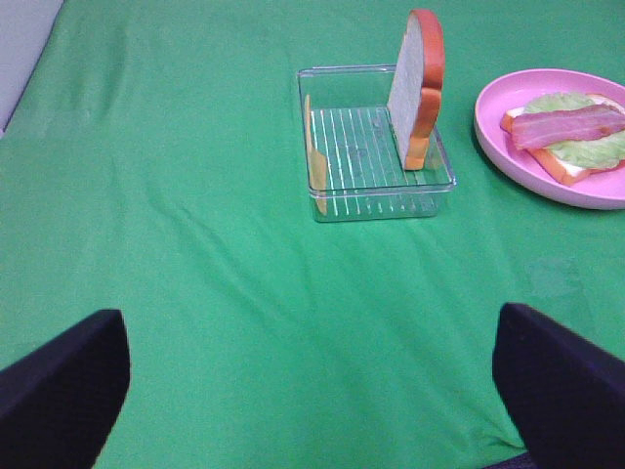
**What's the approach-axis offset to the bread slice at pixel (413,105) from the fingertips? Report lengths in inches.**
Around 14.2in.

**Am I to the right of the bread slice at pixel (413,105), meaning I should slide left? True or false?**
False.

